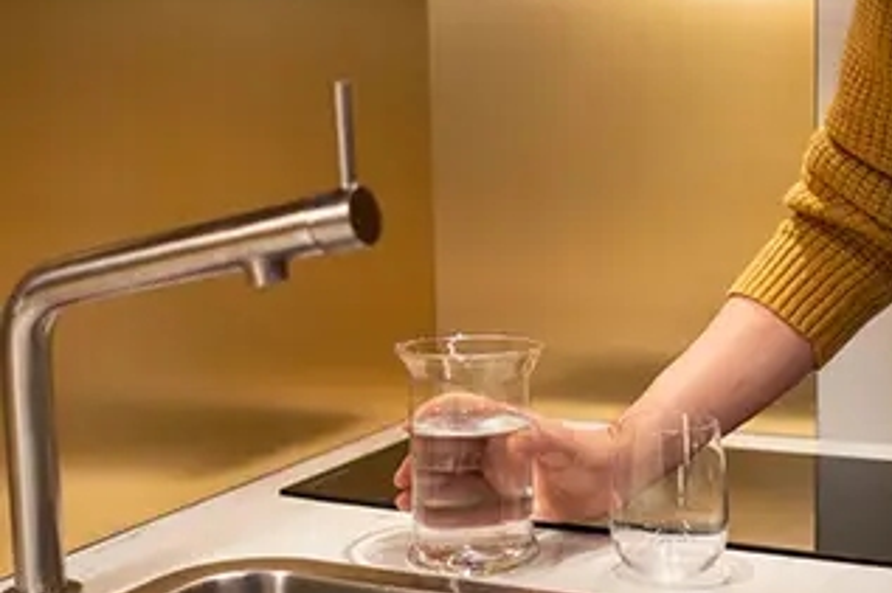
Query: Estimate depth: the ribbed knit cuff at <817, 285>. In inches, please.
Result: Approx. 60.6 inches
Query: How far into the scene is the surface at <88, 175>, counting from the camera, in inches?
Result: Approx. 58.6 inches
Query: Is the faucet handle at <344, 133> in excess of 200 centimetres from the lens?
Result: No
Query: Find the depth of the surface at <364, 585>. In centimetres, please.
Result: Approx. 139.9 centimetres
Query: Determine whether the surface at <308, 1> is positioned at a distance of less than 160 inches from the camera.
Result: Yes
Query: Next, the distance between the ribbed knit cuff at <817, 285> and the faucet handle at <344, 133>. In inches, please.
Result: Approx. 16.0 inches
